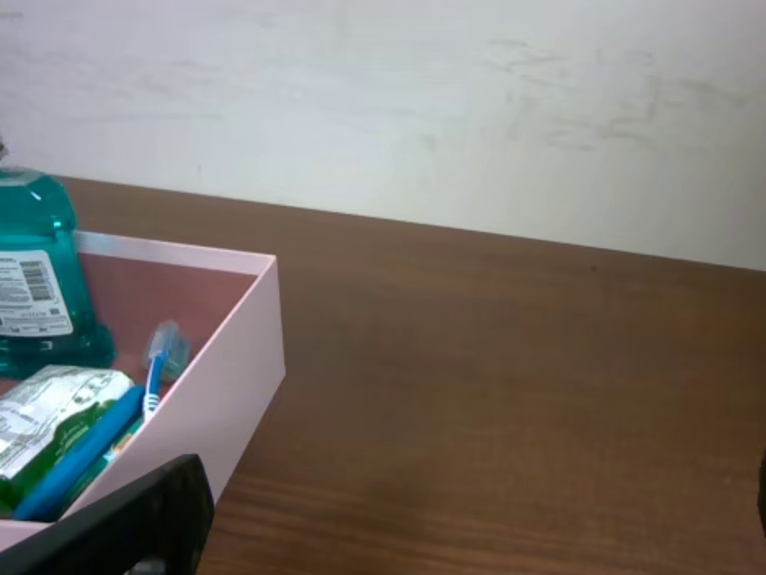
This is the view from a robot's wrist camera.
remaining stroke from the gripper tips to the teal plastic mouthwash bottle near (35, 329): 200 millimetres.
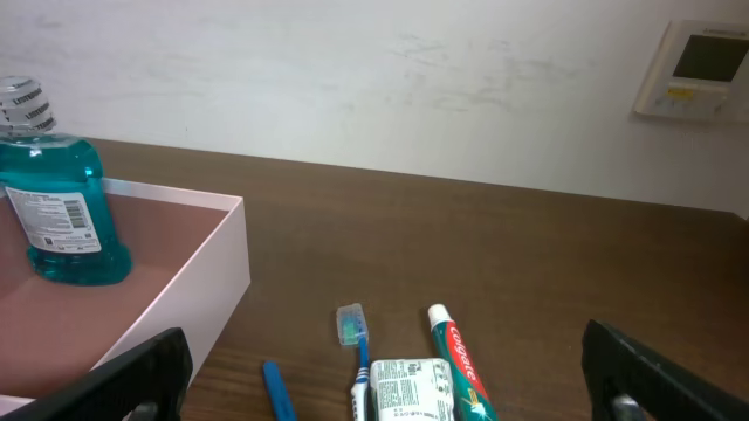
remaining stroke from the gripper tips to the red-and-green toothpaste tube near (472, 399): 107 millimetres.
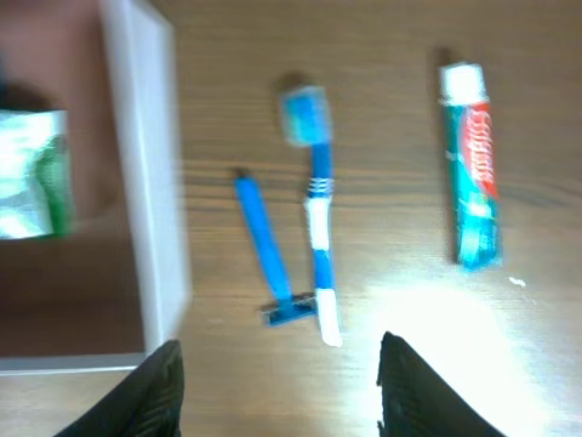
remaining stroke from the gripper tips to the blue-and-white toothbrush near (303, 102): 194 millimetres.
